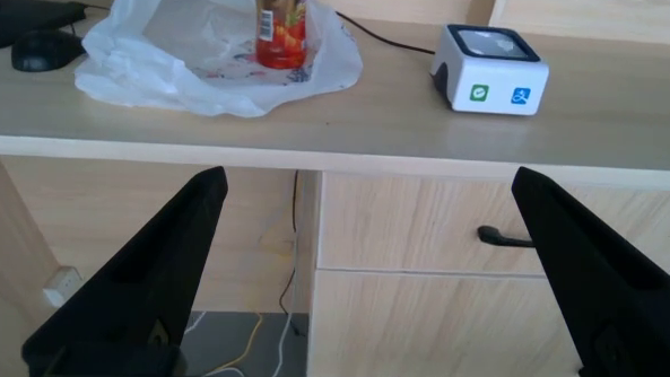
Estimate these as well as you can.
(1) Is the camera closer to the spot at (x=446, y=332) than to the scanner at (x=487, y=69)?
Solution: no
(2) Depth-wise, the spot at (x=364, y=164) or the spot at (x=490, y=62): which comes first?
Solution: spot at (x=364, y=164)
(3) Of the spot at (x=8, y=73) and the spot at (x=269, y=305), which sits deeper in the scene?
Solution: spot at (x=269, y=305)
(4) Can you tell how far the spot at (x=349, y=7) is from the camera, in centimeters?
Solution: 71.9
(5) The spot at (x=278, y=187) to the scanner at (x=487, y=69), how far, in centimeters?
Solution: 63.6
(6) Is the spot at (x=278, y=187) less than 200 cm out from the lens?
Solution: yes
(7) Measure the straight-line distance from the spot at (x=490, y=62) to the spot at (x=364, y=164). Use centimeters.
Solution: 18.3
